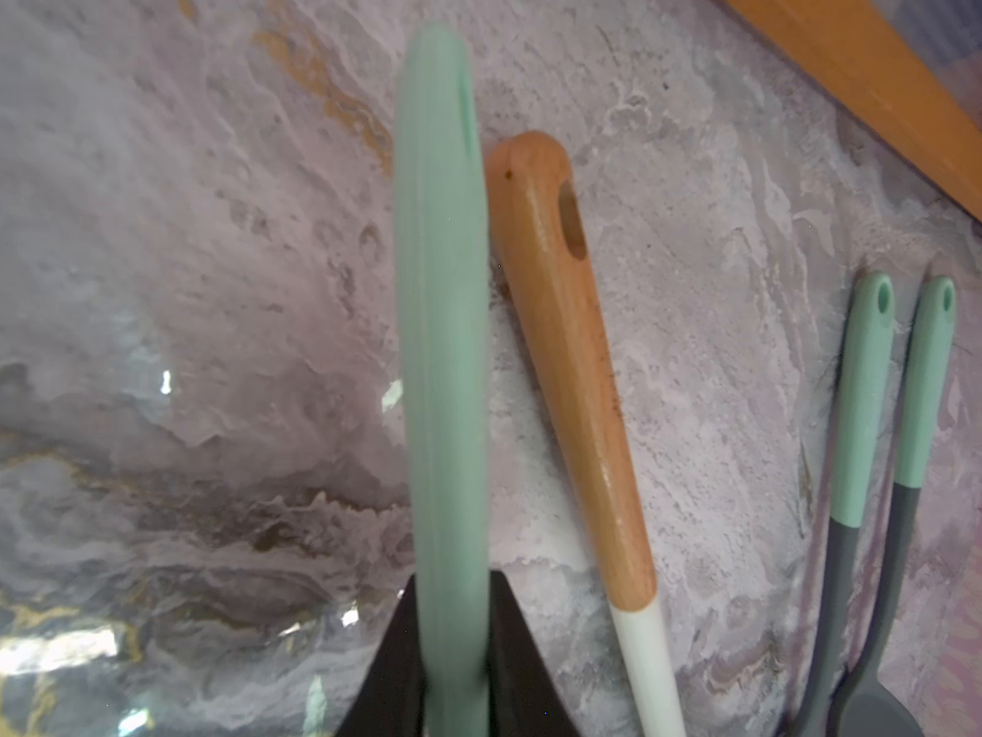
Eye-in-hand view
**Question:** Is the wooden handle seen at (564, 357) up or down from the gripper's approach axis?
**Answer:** up

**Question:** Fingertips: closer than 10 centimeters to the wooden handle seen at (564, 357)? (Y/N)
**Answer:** Y

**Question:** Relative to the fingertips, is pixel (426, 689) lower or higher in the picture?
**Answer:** lower

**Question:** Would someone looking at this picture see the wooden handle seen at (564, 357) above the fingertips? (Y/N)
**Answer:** Y

